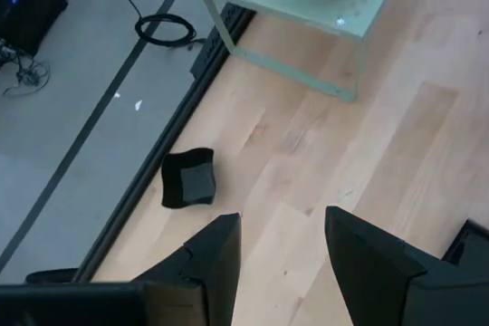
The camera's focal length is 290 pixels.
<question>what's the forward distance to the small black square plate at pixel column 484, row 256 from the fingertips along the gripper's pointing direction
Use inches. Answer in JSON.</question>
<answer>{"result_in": 7.5}</answer>
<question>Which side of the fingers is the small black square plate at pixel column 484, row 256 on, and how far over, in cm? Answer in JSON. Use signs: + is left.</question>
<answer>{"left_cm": -26.3}</answer>
